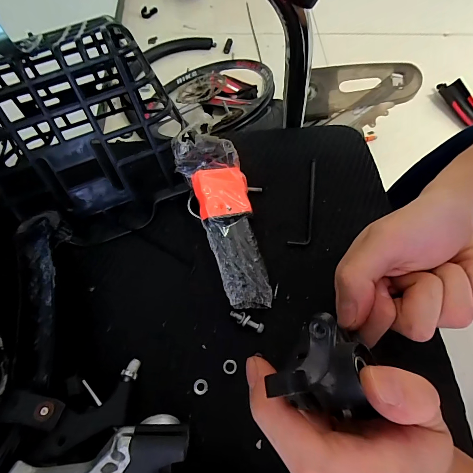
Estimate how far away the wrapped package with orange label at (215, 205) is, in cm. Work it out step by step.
Edge pixels: (193, 123), (266, 308)
Physical span: about 19.1 cm
Span in the image = sqrt((266 - 193)^2 + (308 - 123)^2) = 199 px
Focal length: about 300 px
Depth = focal length * physical span / span in the image = 300 * 19.1 / 199 = 28.8 cm
